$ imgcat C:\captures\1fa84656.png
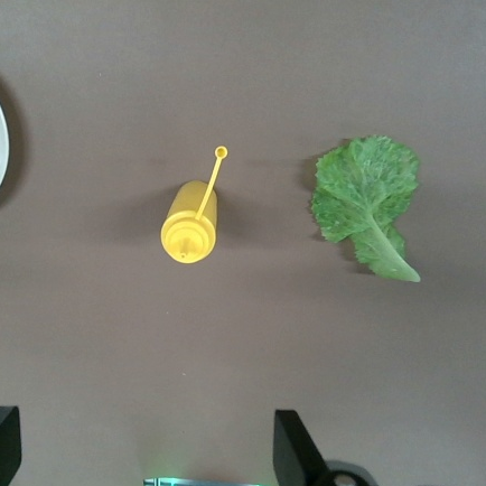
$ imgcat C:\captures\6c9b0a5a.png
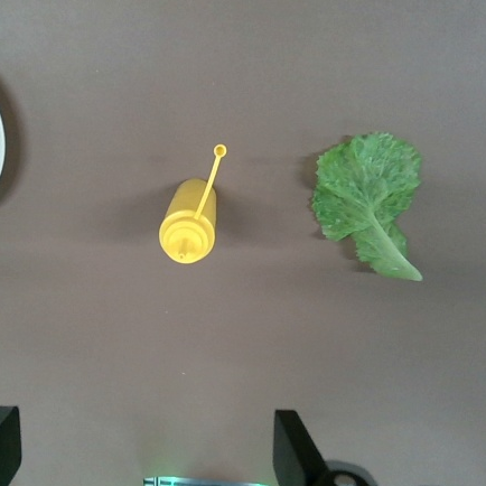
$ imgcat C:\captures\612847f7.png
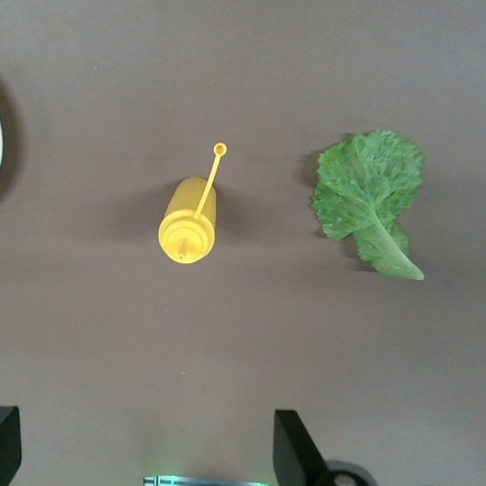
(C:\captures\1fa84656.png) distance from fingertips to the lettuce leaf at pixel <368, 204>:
38.8 centimeters
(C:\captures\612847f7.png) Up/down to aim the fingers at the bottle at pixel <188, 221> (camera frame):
Up
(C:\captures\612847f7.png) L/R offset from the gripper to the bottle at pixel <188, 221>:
2.0 centimeters right
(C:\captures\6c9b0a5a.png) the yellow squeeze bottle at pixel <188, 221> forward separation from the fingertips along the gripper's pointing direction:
19.8 centimeters
